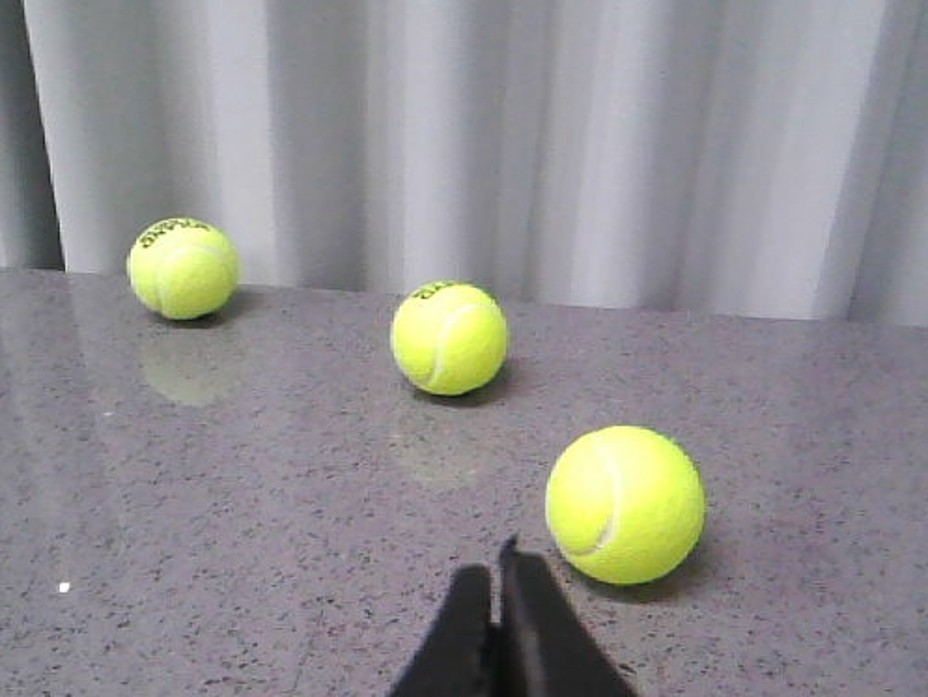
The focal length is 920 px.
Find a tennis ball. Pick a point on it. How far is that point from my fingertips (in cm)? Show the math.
Where the fingertips would meet: pixel (508, 628), depth ~ 11.7 cm
Tennis ball: pixel (626, 501), depth ~ 36.2 cm
Forward = object depth - fingertip depth = 36.2 - 11.7 = 24.5 cm
Right of the fingertips ~ 5.3 cm
Down from the fingertips ~ 1.7 cm
Straight-line distance = sqrt(forward**2 + right**2 + down**2) = sqrt(24.5**2 + 5.3**2 + 1.7**2) = 25.1 cm
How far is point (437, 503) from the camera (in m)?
0.442
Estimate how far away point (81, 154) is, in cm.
65.8
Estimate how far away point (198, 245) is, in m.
0.592
